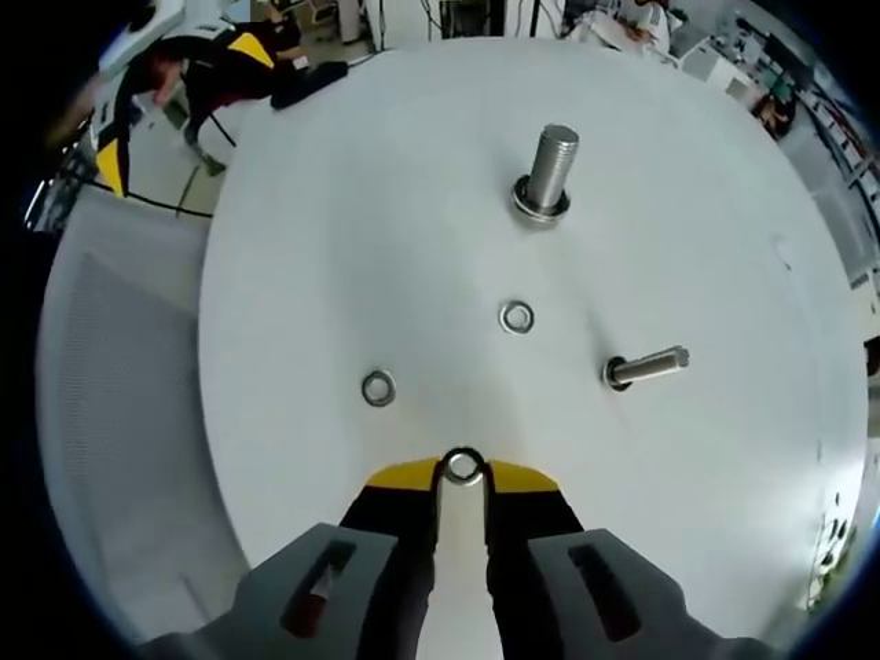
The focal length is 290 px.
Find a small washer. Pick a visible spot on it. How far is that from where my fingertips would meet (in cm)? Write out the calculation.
Where the fingertips would meet: at (458, 469), depth ≈ 12.5 cm
Small washer: at (514, 315), depth ≈ 15.3 cm
Forward = object depth − fingertip depth = 15.3 − 12.5 = 2.8 cm
Right of the fingertips ≈ 3.1 cm
Down from the fingertips ≈ -7.3 cm
Straight-line distance = √(forward² + right² + down²) = √(2.8² + 3.1² + (-7.3)²) = 8.4 cm
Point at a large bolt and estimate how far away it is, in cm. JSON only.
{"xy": [539, 191], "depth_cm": 14.1}
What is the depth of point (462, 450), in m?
0.123
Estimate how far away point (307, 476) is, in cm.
13.7
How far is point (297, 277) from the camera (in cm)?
16.8
